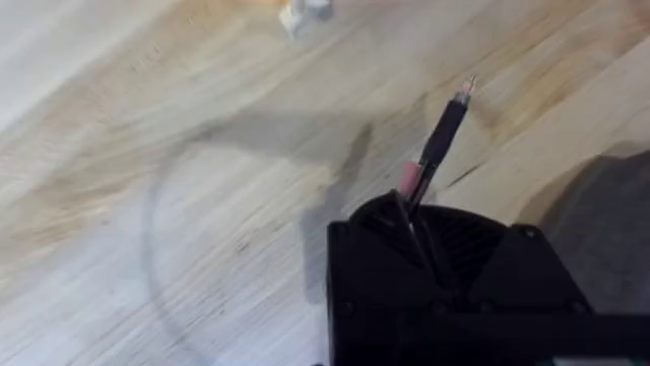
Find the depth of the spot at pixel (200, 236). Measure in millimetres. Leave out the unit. 276
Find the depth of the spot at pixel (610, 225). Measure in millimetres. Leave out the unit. 239
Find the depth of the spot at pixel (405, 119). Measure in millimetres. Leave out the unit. 281
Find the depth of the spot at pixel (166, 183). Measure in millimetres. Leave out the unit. 274
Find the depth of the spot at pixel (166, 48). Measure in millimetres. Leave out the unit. 271
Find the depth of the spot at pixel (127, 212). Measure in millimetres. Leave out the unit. 274
